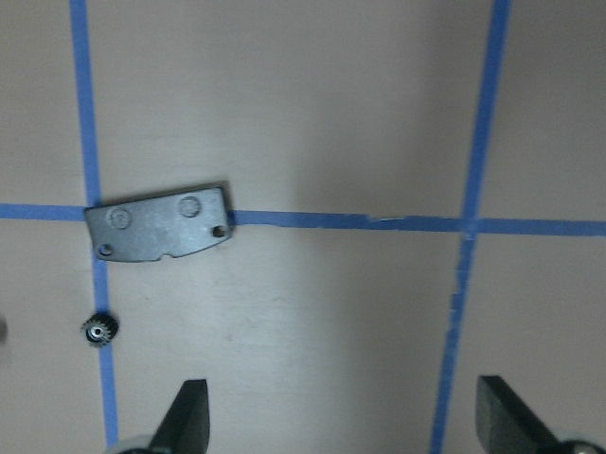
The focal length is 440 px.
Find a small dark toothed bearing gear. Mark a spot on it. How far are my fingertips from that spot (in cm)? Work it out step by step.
Where the fingertips would meet: pixel (339, 386), depth ≈ 16.0 cm
Small dark toothed bearing gear: pixel (99, 328), depth ≈ 29.7 cm
Forward = object depth - fingertip depth = 29.7 - 16.0 = 13.7 cm
Right of the fingertips ≈ -15.1 cm
Down from the fingertips ≈ 1.0 cm
Total distance = sqrt(forward^2 + right^2 + down^2) = sqrt(13.7^2 + (-15.1)^2 + 1.0^2) = 20.4 cm
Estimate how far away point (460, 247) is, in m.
0.282
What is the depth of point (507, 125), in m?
0.262
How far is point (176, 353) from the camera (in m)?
0.310
